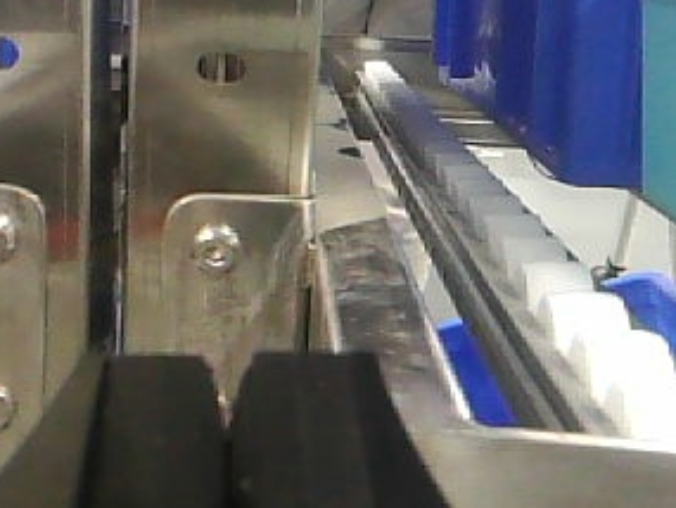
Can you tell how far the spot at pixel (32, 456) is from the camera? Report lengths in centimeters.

The camera is 10 cm from the spot at pixel (32, 456).

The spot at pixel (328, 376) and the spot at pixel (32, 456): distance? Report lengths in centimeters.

Straight line: 3 cm.

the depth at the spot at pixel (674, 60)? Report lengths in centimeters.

Its depth is about 51 cm.

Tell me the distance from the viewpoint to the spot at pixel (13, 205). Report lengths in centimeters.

Around 29 cm.

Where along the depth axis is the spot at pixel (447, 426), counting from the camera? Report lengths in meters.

It's 0.21 m away.

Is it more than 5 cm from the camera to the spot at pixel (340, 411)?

yes

